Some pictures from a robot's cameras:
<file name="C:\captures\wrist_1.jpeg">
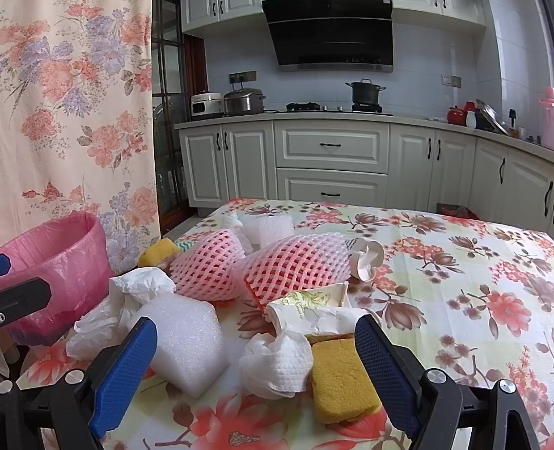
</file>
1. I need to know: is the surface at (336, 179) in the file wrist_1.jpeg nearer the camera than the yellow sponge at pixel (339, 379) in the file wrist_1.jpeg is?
no
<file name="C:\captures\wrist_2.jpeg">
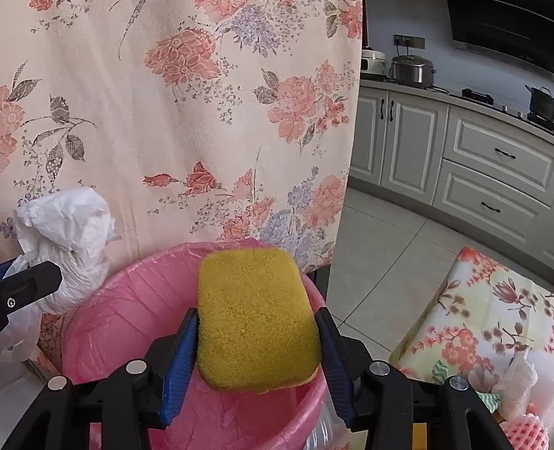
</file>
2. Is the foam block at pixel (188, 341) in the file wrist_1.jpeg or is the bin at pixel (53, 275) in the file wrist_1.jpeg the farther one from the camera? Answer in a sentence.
Between the foam block at pixel (188, 341) in the file wrist_1.jpeg and the bin at pixel (53, 275) in the file wrist_1.jpeg, the one lying at greater depth is the bin.
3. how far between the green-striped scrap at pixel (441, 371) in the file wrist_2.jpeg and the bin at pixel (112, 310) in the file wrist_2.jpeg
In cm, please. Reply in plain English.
Straight-line distance, the green-striped scrap at pixel (441, 371) in the file wrist_2.jpeg to the bin at pixel (112, 310) in the file wrist_2.jpeg: 34.0cm.
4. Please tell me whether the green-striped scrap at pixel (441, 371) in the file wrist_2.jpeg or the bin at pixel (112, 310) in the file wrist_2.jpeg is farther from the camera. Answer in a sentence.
Between the bin at pixel (112, 310) in the file wrist_2.jpeg and the green-striped scrap at pixel (441, 371) in the file wrist_2.jpeg, the one that lies farther from the camera is the bin.
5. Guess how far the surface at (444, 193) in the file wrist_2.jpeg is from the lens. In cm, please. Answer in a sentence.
From where the picture was taken, the surface at (444, 193) in the file wrist_2.jpeg is about 142.3cm away.
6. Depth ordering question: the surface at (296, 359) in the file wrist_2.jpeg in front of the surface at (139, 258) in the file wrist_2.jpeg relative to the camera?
yes
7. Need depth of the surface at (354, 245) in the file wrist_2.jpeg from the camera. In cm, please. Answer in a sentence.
From the lens, the surface at (354, 245) in the file wrist_2.jpeg is about 139.8cm away.
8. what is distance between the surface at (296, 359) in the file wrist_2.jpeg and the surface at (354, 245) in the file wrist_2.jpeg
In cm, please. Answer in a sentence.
Between the surface at (296, 359) in the file wrist_2.jpeg and the surface at (354, 245) in the file wrist_2.jpeg, the distance is 136.1cm.
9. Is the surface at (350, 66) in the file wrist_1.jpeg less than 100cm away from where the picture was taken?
no
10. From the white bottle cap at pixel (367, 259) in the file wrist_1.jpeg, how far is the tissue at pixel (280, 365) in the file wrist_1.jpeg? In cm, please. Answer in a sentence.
From the white bottle cap at pixel (367, 259) in the file wrist_1.jpeg to the tissue at pixel (280, 365) in the file wrist_1.jpeg it is 19.4cm.
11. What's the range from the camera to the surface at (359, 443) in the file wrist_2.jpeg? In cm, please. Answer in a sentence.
The surface at (359, 443) in the file wrist_2.jpeg is at a depth of 17.3cm.
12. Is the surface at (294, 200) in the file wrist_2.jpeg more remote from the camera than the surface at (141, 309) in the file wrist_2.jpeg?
yes
